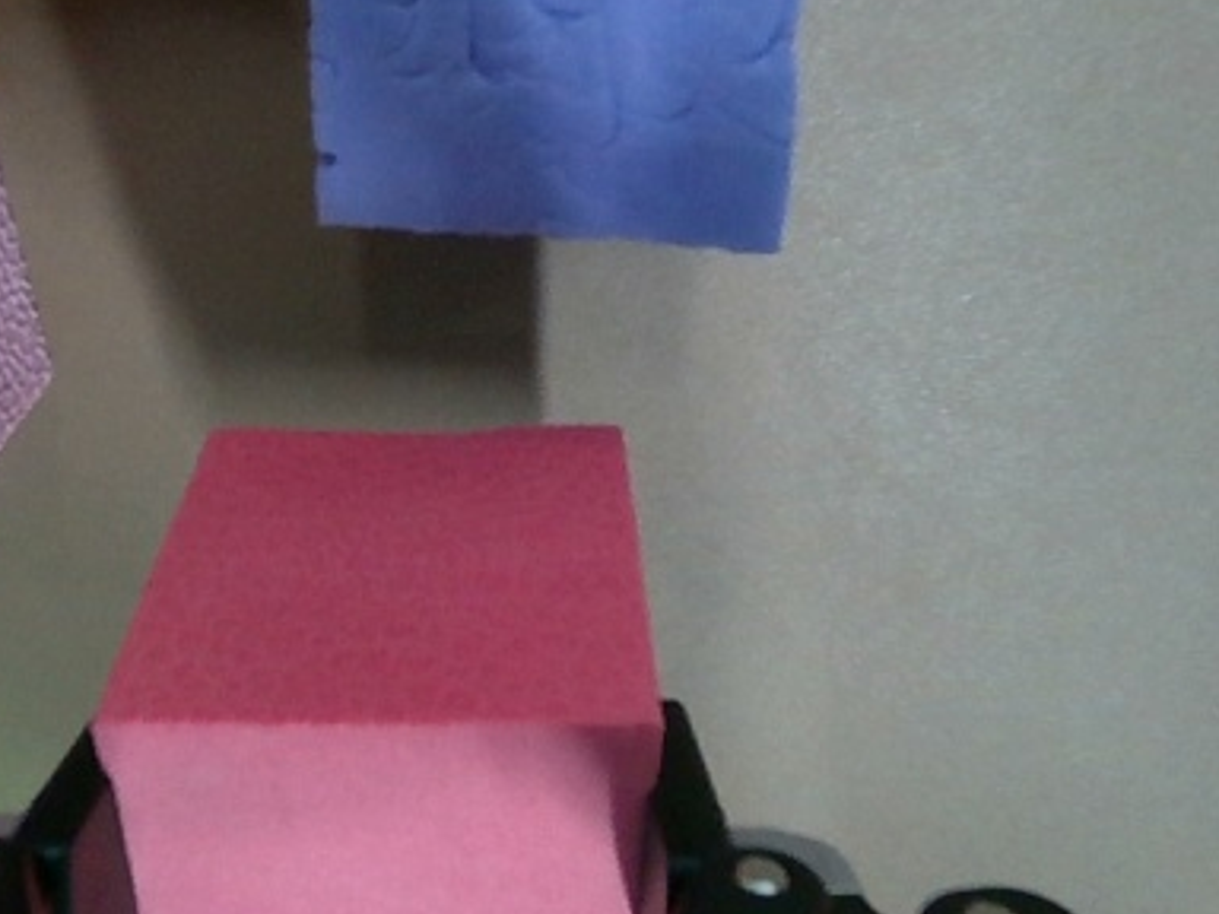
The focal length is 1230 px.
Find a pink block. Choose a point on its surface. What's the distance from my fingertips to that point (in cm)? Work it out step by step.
Where the fingertips would meet: pixel (396, 795), depth ≈ 16.4 cm
Pink block: pixel (382, 712), depth ≈ 12.5 cm
Ahead = object depth - fingertip depth = 12.5 - 16.4 = -3.9 cm
Right of the fingertips ≈ 0.1 cm
Down from the fingertips ≈ -2.3 cm
Total distance = √(ahead² + right² + down²) = √((-3.9)² + 0.1² + (-2.3)²) = 4.5 cm
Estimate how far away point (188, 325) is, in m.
0.234
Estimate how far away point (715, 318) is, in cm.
22.0
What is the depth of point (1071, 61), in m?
0.192
